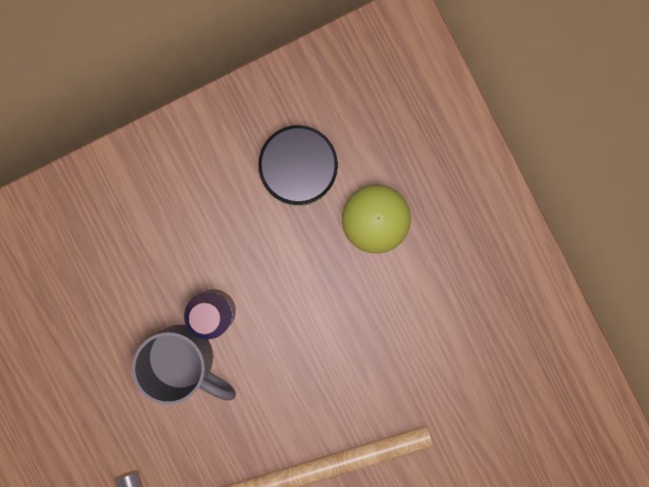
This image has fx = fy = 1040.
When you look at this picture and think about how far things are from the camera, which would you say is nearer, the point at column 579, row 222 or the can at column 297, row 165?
the can at column 297, row 165
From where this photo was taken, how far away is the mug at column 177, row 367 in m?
about 1.125 meters
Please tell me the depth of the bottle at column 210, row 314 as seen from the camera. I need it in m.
about 1.013 meters
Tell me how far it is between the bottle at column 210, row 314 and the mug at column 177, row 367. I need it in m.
about 0.138 meters
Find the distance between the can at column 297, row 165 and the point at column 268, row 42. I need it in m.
about 0.875 meters
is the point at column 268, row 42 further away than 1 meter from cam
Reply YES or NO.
YES
